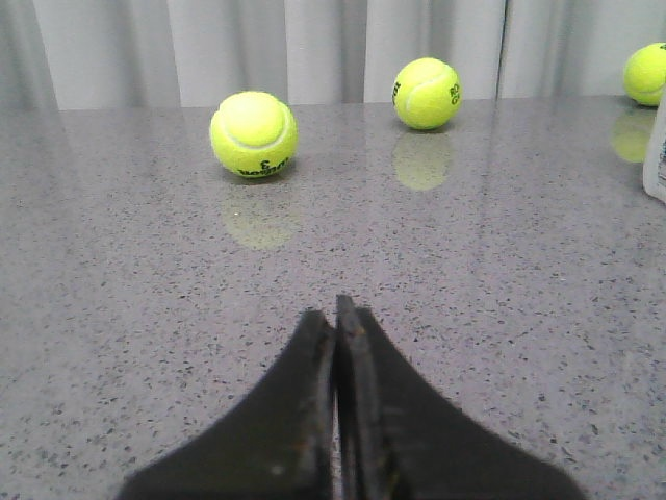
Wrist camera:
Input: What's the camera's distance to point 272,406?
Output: Somewhere near 7.6 centimetres.
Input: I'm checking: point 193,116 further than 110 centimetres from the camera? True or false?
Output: False.
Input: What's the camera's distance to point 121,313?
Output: It's roughly 26.2 centimetres from the lens.
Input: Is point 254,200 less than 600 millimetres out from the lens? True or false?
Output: True.
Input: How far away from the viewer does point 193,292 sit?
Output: Point 193,292 sits about 27.5 centimetres away.
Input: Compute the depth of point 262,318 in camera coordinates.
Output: The depth is 25.2 centimetres.
